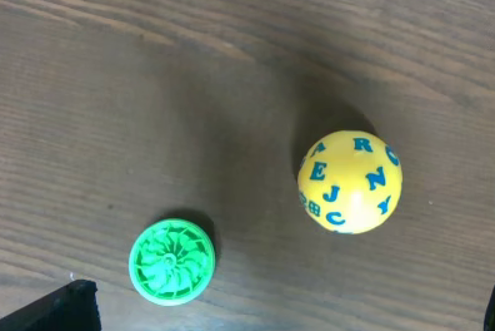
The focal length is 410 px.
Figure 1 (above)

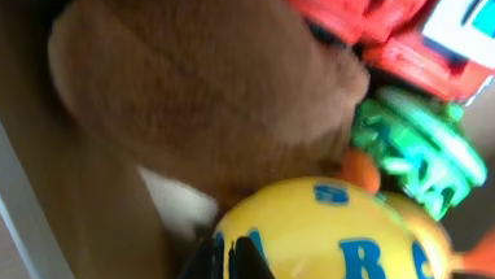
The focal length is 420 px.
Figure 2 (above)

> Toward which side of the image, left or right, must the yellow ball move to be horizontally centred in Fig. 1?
Left.
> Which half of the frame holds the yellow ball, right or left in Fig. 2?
Right.
